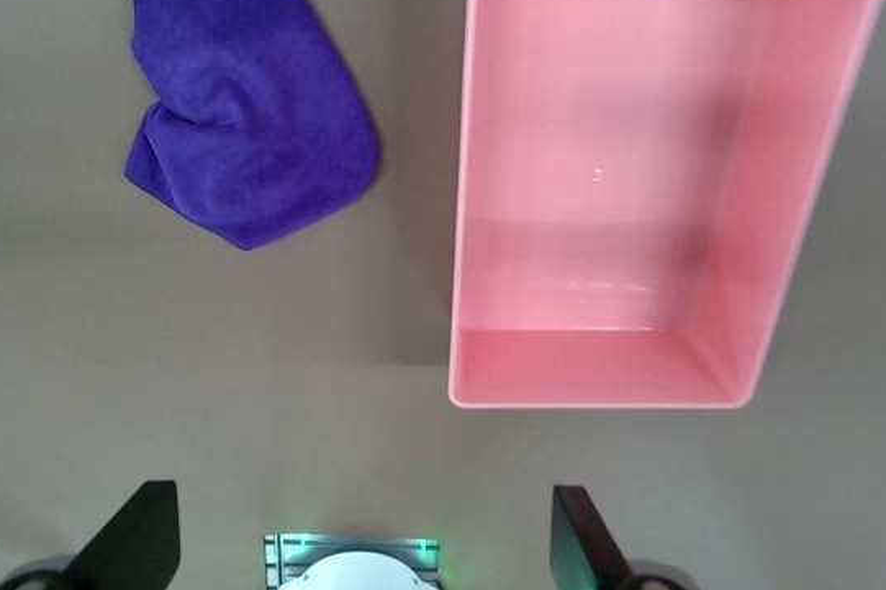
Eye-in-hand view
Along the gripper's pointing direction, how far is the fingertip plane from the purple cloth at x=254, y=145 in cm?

33.4 cm

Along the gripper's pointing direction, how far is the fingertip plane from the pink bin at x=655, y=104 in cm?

34.1 cm

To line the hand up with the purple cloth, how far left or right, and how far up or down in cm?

10.7 cm left, 11.4 cm up

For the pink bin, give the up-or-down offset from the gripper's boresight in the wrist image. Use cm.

14.6 cm up

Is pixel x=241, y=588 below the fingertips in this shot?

yes

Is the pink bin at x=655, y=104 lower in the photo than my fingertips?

no

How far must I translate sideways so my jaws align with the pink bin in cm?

20.1 cm right

